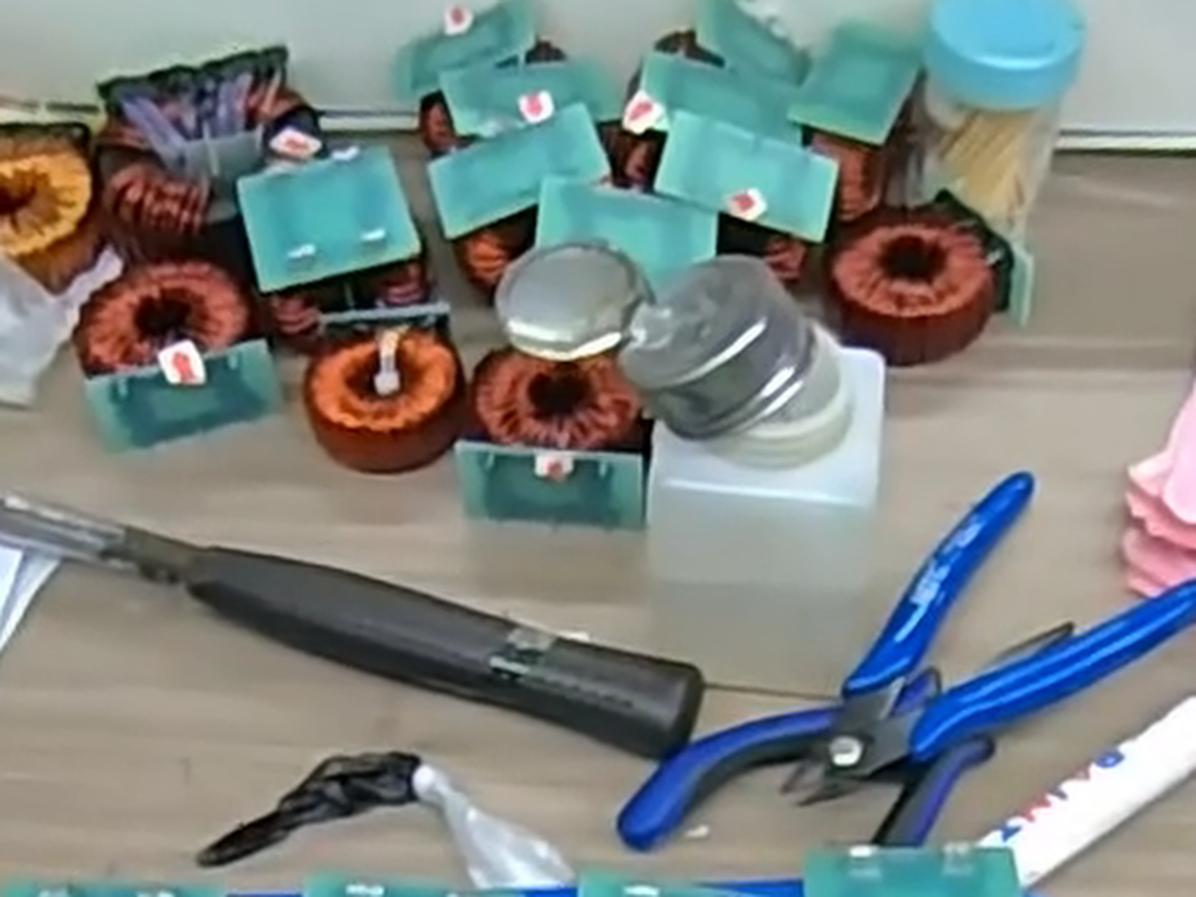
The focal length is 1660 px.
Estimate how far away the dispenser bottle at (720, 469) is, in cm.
39.8
